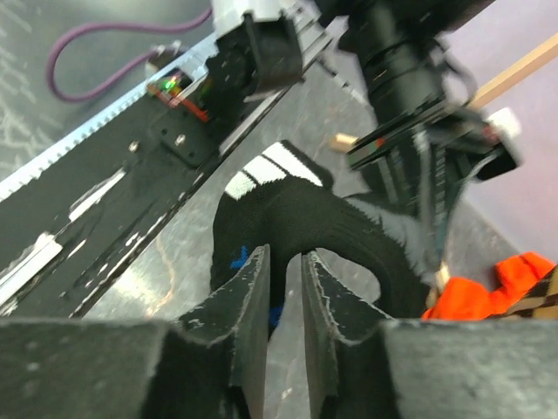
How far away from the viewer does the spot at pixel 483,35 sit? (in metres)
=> 0.573 metres
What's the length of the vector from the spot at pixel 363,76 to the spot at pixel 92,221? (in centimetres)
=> 28.4 centimetres
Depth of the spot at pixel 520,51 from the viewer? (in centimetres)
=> 56.3 centimetres
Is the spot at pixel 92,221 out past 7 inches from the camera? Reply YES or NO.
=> YES
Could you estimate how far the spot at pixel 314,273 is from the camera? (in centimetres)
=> 11.0 centimetres
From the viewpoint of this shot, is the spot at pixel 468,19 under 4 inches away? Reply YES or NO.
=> NO
